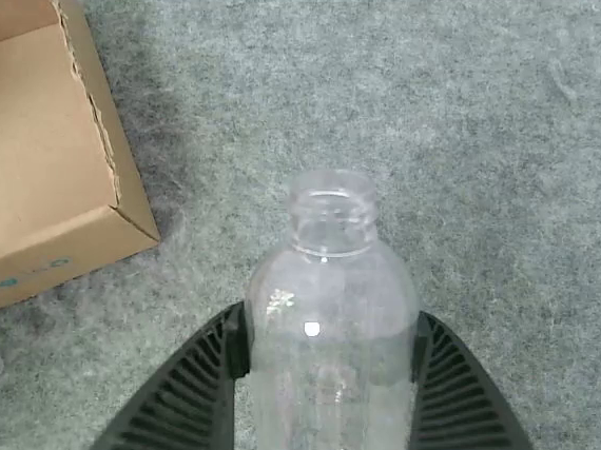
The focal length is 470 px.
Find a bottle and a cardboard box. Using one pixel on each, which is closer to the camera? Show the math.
Bottle: at (331, 298), depth ≈ 12.8 cm
Cardboard box: at (55, 173), depth ≈ 25.9 cm
Compare the depths: 12.8 < 25.9
Answer: bottle
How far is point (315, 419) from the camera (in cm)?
13.9
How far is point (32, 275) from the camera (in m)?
0.213
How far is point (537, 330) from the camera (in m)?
0.232
